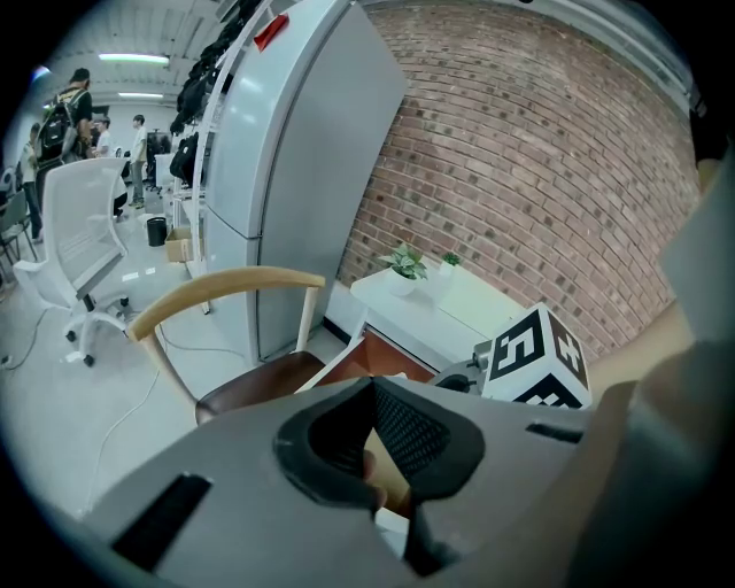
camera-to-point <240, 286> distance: 298 mm
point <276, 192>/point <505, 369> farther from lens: point <276, 192>
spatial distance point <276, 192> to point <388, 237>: 581 mm
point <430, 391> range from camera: 82 mm
